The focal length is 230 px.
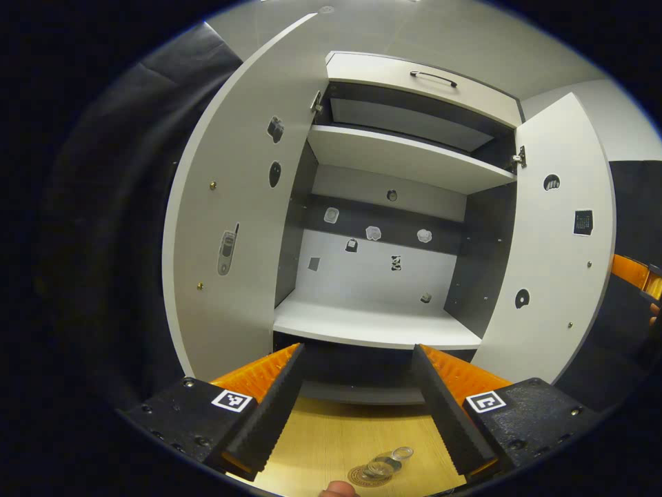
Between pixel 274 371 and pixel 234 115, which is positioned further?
pixel 234 115

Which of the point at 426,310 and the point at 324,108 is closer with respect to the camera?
the point at 324,108

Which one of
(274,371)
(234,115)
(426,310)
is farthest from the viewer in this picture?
(426,310)

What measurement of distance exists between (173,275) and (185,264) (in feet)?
0.053

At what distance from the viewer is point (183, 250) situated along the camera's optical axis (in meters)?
0.145

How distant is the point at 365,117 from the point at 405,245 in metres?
0.457

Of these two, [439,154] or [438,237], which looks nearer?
[439,154]

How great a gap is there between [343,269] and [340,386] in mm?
377

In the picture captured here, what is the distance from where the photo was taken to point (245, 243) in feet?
0.818

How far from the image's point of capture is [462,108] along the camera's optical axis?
1.096 feet

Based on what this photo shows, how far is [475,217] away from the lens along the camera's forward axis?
52.4cm

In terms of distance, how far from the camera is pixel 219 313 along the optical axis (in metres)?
0.206

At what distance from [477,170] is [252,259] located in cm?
49.4

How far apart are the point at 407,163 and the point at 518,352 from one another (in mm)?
525

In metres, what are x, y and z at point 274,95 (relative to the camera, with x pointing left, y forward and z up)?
(0.076, 0.197, 0.206)

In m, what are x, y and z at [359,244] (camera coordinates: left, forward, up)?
(-0.084, 0.641, 0.013)

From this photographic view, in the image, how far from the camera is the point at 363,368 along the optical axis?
0.515 m

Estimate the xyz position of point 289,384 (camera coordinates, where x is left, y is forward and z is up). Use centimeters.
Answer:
(2.6, 10.1, -8.7)

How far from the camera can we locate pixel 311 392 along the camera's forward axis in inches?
15.67

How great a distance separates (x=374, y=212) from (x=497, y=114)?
0.465m

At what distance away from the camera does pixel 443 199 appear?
0.597 metres

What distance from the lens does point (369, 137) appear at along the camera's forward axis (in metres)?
0.381

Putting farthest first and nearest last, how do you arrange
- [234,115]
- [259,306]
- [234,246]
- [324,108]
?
[324,108] → [259,306] → [234,246] → [234,115]
